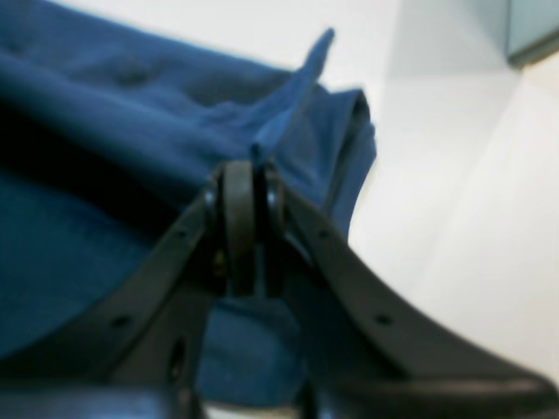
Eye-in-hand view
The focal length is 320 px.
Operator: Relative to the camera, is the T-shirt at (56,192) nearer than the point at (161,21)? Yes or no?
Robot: yes
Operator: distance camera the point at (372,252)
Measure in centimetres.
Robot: 25.1 centimetres
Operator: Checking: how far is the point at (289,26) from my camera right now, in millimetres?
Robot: 254 millimetres
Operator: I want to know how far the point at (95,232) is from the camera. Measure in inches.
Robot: 7.0 inches
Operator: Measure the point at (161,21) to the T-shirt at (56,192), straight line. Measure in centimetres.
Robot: 13.6 centimetres
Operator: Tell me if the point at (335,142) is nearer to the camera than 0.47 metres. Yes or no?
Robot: yes
